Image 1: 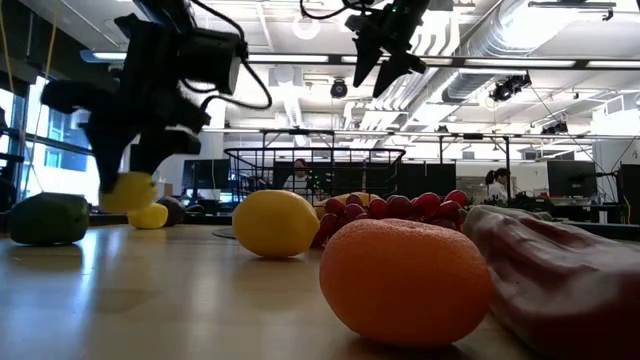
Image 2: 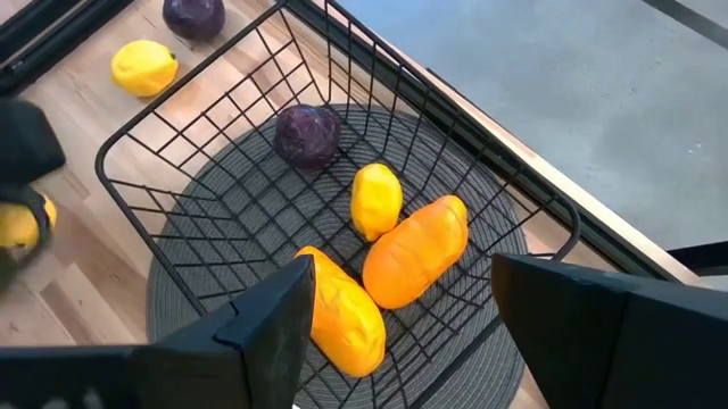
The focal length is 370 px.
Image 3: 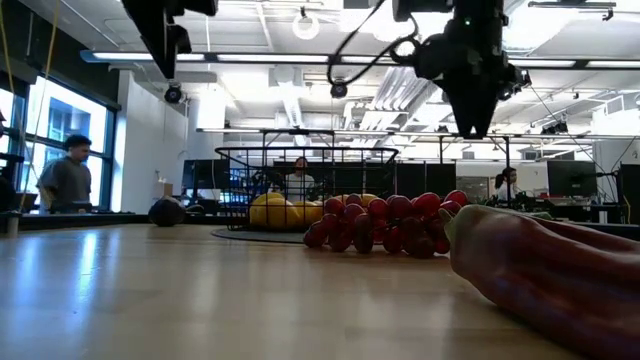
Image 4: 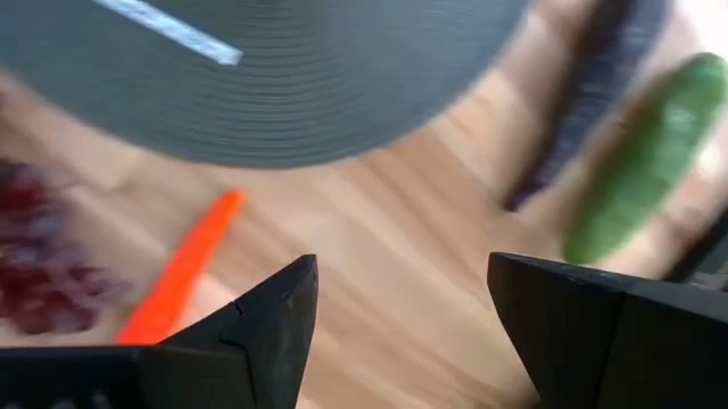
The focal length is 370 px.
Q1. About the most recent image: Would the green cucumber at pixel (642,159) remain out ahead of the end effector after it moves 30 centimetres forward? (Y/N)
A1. N.

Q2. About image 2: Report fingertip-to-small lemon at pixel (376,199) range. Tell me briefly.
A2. My estimate: 21.5 centimetres.

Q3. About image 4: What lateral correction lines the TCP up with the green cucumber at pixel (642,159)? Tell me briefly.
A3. 16.6 centimetres right, more or less.

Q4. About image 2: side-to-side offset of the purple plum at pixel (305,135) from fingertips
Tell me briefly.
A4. 7.3 centimetres left or so.

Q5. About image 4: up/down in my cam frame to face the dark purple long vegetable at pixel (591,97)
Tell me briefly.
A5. That's a move up.

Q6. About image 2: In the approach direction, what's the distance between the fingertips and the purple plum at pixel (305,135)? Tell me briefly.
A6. 24.8 centimetres ahead.

